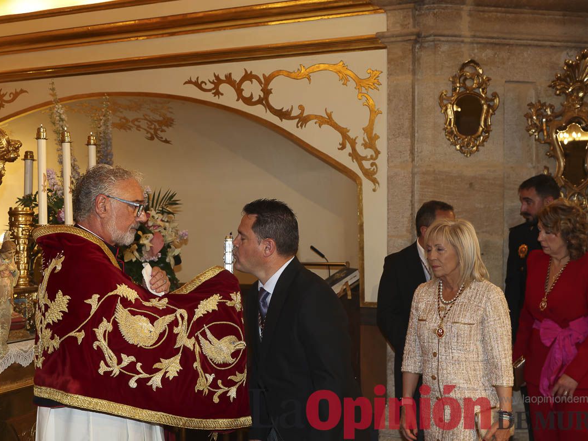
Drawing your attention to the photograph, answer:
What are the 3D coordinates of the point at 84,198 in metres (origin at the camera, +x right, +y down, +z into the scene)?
(-0.84, -0.09, 2.68)

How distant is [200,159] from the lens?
773 centimetres

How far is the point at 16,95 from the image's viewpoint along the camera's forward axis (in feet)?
22.9

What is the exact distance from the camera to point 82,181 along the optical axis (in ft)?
8.89

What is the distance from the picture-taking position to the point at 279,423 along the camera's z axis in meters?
2.62

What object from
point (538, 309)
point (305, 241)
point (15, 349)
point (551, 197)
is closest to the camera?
point (15, 349)

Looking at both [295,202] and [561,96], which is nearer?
[561,96]

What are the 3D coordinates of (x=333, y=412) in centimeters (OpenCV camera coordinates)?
(15, 71, 248)

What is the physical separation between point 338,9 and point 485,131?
1610mm

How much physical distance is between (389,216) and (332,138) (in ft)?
2.80

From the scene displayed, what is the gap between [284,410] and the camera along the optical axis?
2.61 metres

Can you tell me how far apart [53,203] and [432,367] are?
2296 millimetres

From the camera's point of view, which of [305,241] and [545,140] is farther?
[305,241]

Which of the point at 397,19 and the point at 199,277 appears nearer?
the point at 199,277

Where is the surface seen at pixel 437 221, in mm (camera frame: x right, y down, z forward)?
(709, 7, 3292)

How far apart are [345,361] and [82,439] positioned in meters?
1.02

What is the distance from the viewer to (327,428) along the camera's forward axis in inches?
98.1

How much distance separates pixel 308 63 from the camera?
19.1 ft

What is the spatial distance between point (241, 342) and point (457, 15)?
3.87 m

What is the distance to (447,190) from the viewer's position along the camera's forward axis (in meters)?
5.50

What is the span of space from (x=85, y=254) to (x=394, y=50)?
12.3 ft

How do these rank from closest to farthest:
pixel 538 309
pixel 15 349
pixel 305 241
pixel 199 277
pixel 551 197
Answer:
pixel 199 277 < pixel 15 349 < pixel 538 309 < pixel 551 197 < pixel 305 241

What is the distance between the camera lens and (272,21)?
5.86 metres
